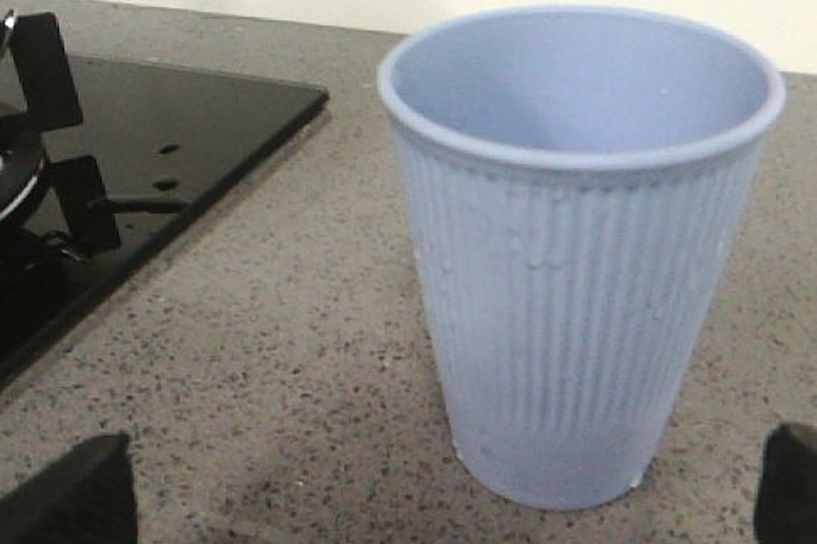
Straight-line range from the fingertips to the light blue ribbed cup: 54 mm.
